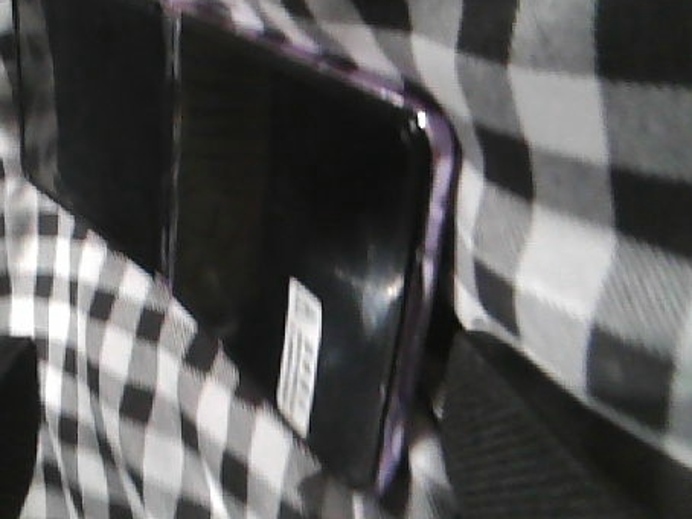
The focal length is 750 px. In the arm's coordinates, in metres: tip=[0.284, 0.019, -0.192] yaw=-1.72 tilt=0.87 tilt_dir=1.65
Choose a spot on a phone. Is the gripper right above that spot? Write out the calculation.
Phone: pixel (272, 179)
Spot straight below the gripper: (341, 331)
Gap right in the image ≈ -0.022 m
Gap up in the image ≈ 0.020 m
Image right, in the arm's axes = (cos(yaw), sin(yaw)) = (cos(-1.72), sin(-1.72)) = (-0.149, -0.989)
Image up, in the arm's axes = (-sin(yaw), cos(yaw)) = (0.989, -0.149)
Move = gap right × image right + gap up × image up = -0.022 × (-0.149, -0.989) + 0.020 × (0.989, -0.149) = (0.023, 0.019) m
Target = tip + move = (0.284, 0.019) + (0.023, 0.019) = (0.307, 0.038) m
Distance to move = √(0.023² + 0.019²) = 0.030 m
Lined up (within 0.02 m)? 0.030 ≥ 0.02, so no
